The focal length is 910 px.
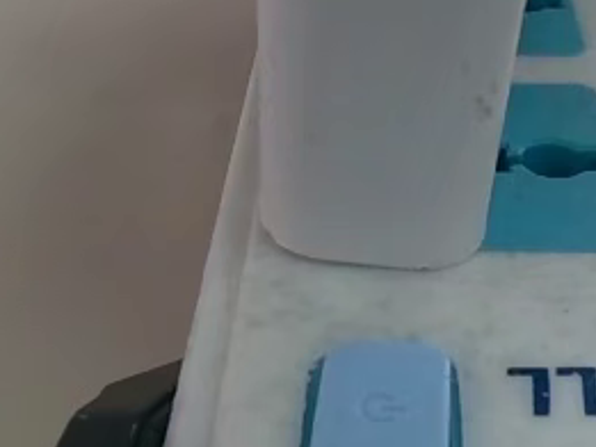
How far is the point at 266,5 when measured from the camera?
0.080 metres

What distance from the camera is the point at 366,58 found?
0.259ft

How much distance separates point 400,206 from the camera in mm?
86

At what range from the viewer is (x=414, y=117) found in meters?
0.082

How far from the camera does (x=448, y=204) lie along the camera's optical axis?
8.6 centimetres

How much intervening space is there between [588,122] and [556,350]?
1.45 inches

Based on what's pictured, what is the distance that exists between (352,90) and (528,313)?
0.085ft

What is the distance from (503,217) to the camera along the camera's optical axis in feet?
0.303

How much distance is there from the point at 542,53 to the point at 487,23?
0.045 meters

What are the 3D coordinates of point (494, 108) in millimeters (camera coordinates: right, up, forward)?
(18, 11, 83)

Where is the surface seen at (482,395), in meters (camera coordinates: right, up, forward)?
(0.016, -0.015, 0.075)

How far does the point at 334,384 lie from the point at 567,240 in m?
0.031

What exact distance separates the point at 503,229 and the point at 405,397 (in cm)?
2.7

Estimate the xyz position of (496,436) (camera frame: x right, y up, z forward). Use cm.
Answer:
(1.6, -1.8, 7.2)

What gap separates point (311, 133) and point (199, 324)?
0.81 inches

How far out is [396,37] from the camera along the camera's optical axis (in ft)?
0.255

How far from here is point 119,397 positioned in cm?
8.4

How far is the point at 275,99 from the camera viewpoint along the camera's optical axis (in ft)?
0.274
